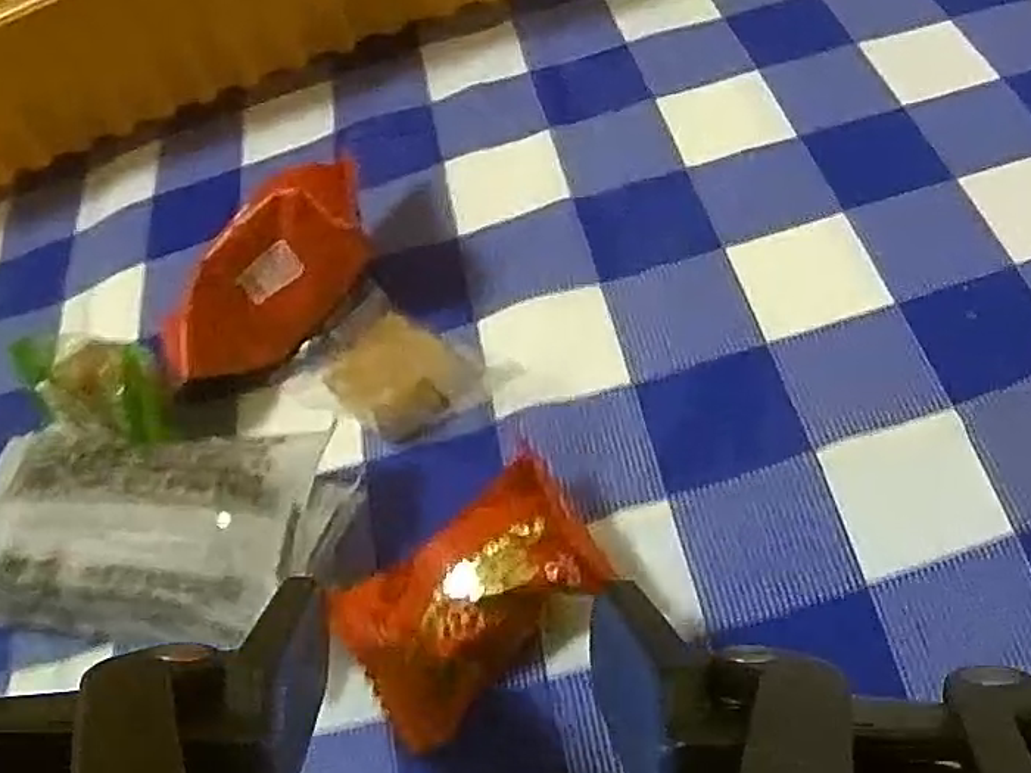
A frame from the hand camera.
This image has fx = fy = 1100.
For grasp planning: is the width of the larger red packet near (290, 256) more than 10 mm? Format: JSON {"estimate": true}
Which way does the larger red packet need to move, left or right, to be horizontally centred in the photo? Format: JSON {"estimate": "right"}
